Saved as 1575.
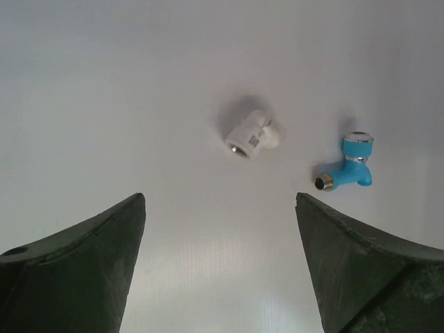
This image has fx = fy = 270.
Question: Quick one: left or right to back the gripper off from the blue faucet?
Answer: left

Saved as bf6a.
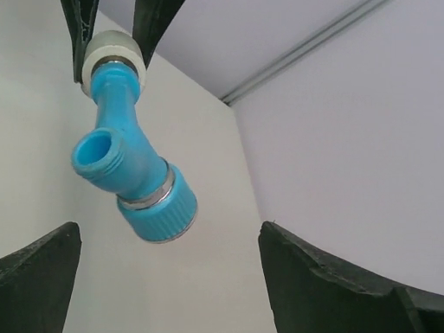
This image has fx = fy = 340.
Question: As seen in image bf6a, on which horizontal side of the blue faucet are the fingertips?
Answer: right

